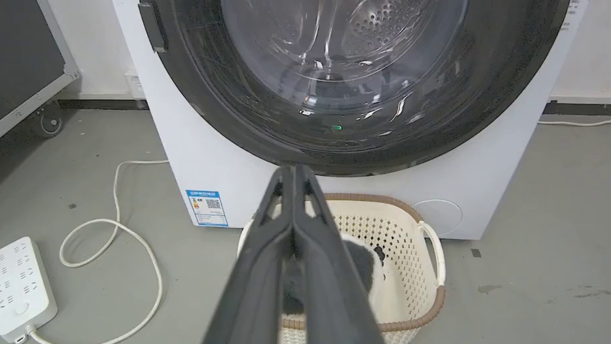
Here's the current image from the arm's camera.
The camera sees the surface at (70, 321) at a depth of 59.7 centimetres.
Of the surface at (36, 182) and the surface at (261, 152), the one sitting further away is the surface at (36, 182).
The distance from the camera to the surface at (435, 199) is 59.1 centimetres.
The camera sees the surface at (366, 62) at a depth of 47.3 centimetres.
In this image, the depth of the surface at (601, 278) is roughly 61.4 centimetres.
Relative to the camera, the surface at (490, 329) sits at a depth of 55.9 centimetres.
